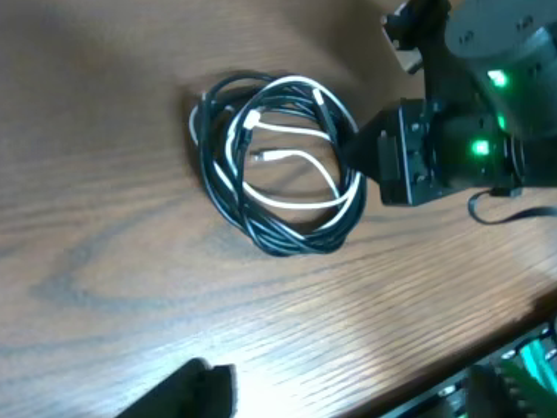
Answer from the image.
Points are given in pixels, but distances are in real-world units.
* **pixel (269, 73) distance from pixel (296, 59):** 3 cm
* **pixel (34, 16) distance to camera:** 36 cm
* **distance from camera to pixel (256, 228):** 36 cm
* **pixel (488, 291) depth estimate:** 42 cm
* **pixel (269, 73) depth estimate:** 40 cm
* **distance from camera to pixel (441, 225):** 42 cm
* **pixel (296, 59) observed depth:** 41 cm
